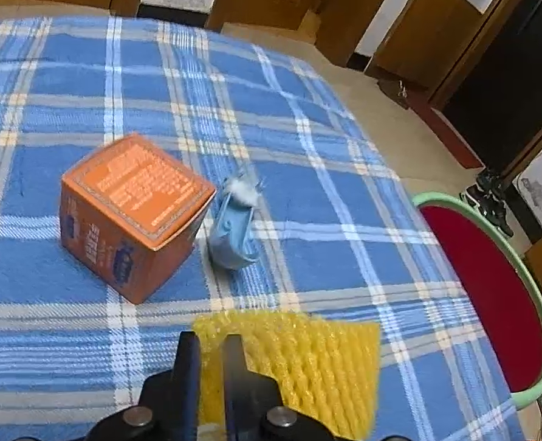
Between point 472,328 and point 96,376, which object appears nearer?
point 96,376

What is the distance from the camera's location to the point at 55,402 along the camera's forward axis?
0.359 ft

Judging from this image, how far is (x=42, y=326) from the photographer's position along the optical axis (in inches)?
4.90

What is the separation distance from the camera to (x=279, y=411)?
0.079 meters

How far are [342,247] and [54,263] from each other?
0.550 ft

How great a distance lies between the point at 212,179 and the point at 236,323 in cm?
10.9

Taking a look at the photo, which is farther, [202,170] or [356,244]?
[356,244]

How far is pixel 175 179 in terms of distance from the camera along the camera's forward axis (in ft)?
0.481

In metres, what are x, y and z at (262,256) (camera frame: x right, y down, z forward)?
(-0.004, 0.019, 0.200)

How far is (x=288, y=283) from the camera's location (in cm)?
19.7

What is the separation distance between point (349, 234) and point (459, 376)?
4.90 inches

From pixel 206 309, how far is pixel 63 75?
199 mm

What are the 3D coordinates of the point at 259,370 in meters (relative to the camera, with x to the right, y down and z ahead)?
(-0.003, 0.053, 0.125)

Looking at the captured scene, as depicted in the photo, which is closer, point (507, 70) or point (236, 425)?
point (236, 425)

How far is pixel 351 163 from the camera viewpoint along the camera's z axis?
1.012ft

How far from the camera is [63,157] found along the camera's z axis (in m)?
0.183

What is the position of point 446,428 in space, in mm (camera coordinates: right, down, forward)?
(111, 120, 181)

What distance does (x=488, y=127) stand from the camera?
241.3 cm

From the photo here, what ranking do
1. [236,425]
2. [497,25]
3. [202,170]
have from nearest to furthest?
[236,425] < [202,170] < [497,25]

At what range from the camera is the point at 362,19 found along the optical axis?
2.037 meters

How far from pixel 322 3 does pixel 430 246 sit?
293.2cm

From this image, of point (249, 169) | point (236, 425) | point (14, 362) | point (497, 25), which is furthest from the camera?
point (497, 25)

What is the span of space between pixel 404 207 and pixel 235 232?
0.180 m
